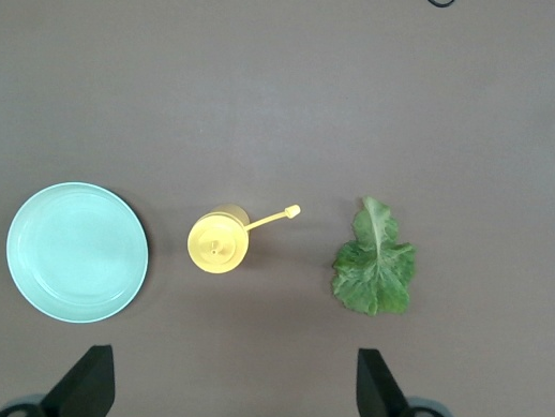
**Question:** Tell me which of the point at <90, 342> and the point at <74, 385> sits nearer to the lens.
**Answer:** point at <74, 385>

**Question:** Looking at this photo, what's the depth of the point at <225, 369> (centimetres)?
**Answer:** 61

**Question:** Estimate how far from the lens the point at <344, 244> is. Use centimetres.
**Answer:** 60

**Question:** What distance separates the point at <299, 61> from the camera (centimetres)?
**Answer:** 57

**Question:** More than 40 cm between the camera and the point at <111, 98>?
**Answer:** Yes

**Question:** Estimate the camera's range to the point at <90, 203>. Use centimetres.
**Answer:** 58

